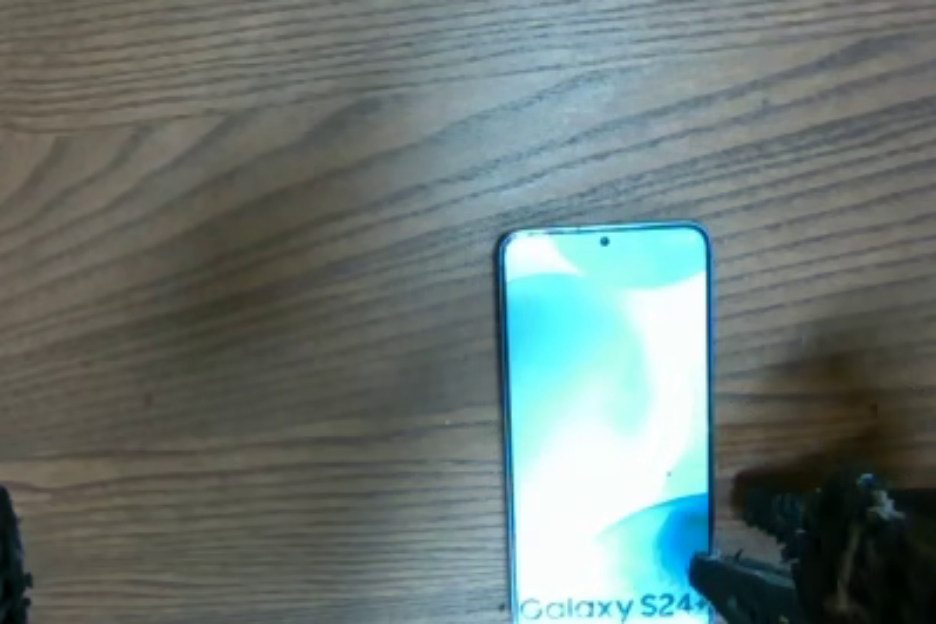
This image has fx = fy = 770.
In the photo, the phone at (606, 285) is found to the right of the gripper.
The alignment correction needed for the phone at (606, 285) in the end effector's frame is 7.7 centimetres to the right and 5.6 centimetres down.
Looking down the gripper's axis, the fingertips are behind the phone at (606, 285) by 17.0 centimetres.
